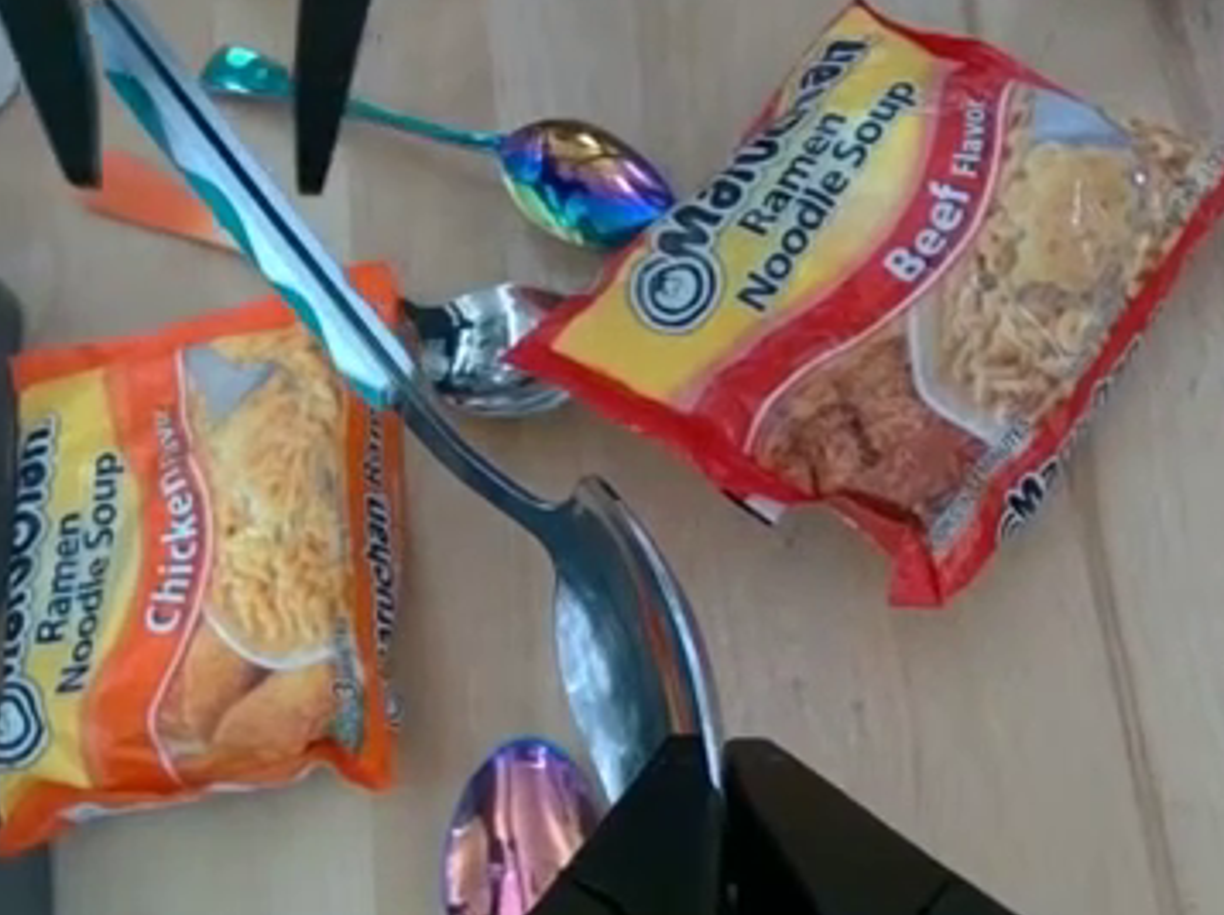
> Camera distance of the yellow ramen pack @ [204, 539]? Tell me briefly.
The distance between the lens and the yellow ramen pack @ [204, 539] is 11 inches.
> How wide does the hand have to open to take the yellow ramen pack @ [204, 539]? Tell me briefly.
The breadth of the yellow ramen pack @ [204, 539] is about 4 inches.
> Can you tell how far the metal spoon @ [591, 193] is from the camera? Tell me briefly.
The metal spoon @ [591, 193] appears at a camera distance of 12 inches.
